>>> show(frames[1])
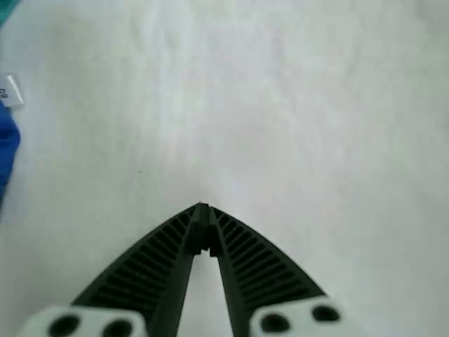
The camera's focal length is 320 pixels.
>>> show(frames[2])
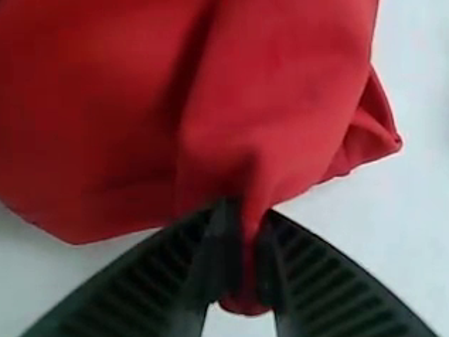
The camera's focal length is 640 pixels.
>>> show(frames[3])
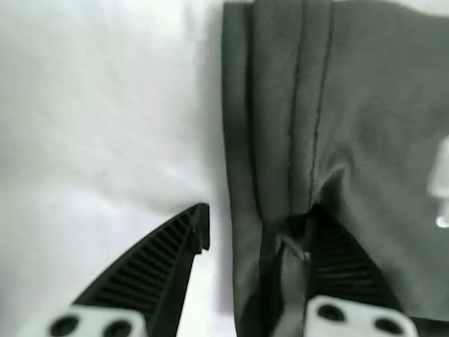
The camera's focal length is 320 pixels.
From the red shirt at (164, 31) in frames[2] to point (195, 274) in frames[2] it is 2.0 inches.
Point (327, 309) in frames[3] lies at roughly 3.0 inches from the camera.
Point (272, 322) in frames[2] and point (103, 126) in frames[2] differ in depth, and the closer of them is point (103, 126) in frames[2].
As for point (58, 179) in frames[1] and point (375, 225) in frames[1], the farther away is point (58, 179) in frames[1].
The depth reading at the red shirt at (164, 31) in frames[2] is 5.2 inches.
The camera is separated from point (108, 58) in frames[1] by 5.7 inches.
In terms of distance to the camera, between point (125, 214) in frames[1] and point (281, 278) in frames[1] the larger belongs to point (125, 214) in frames[1].
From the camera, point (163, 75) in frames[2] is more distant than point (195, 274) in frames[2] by 0.9 inches.
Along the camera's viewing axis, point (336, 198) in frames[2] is 6.9 inches out.
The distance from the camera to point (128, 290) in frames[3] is 3.3 inches.
